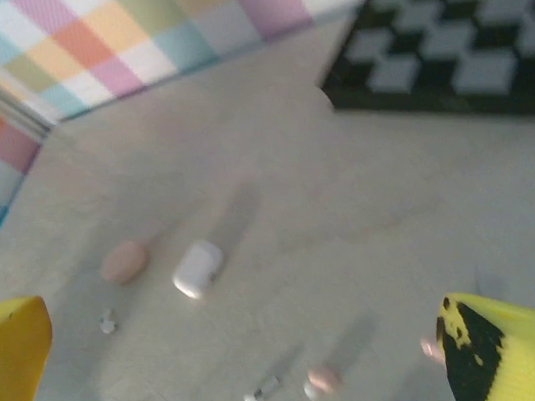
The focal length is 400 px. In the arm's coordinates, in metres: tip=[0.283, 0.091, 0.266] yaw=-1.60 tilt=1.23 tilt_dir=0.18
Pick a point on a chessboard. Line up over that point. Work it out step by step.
Chessboard: pixel (466, 37)
Going straight down, the gripper lands: below the picture
Gap right in the picture: about 0.124 m
Gap up in the picture: about 0.296 m
Picture right, in the arm's axes = (cos(yaw), sin(yaw)) = (cos(-1.60), sin(-1.60)) = (-0.029, -1.000)
Picture up, in the arm's axes = (-sin(yaw), cos(yaw)) = (1.000, -0.029)
Move = gap right * picture right + gap up * picture up = 0.124 * (-0.029, -1.000) + 0.296 * (1.000, -0.029) = (0.292, -0.133) m
Target = tip + move = (0.283, 0.091) + (0.292, -0.133) = (0.575, -0.042) m
Distance to move = sqrt(0.292^2 + (-0.133)^2) = 0.321 m
Lined up before moving (within 0.02 m)? 0.321 >= 0.02, so no
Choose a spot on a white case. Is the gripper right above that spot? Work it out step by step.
White case: pixel (197, 269)
Going straight down, the gripper lands: below the picture
Gap right in the picture: about -0.193 m
Gap up in the picture: about 0.159 m
Picture right, in the arm's axes = (cos(yaw), sin(yaw)) = (cos(-1.60), sin(-1.60)) = (-0.029, -1.000)
Picture up, in the arm's axes = (-sin(yaw), cos(yaw)) = (1.000, -0.029)
Move = gap right * picture right + gap up * picture up = -0.193 * (-0.029, -1.000) + 0.159 * (1.000, -0.029) = (0.165, 0.188) m
Target = tip + move = (0.283, 0.091) + (0.165, 0.188) = (0.448, 0.279) m
Distance to move = sqrt(0.165^2 + 0.188^2) = 0.250 m
Lined up (within 0.02 m)? 0.250 >= 0.02, so no
